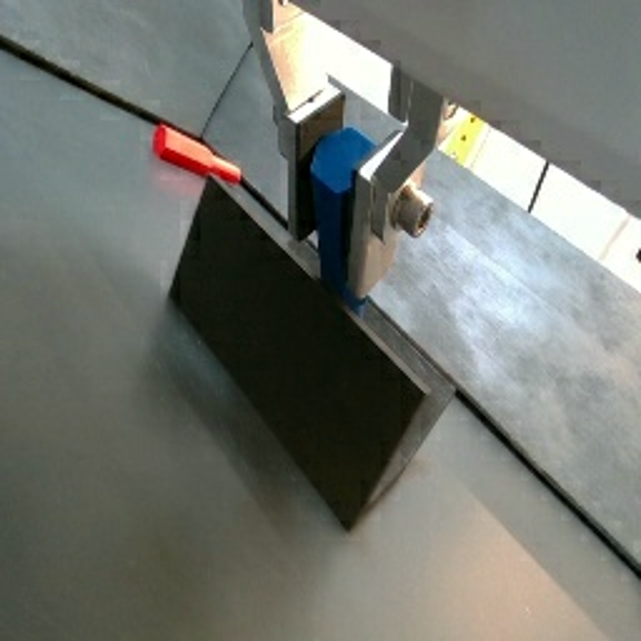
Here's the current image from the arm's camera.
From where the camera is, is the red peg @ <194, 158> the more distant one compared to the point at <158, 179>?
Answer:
yes
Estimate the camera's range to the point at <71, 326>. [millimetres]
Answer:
~137 millimetres
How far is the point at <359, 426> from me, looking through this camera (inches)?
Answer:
~5.5 inches
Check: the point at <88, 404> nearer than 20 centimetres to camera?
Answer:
yes
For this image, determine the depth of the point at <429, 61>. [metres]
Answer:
~0.070 metres
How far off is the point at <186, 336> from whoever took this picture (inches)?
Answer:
~6.9 inches
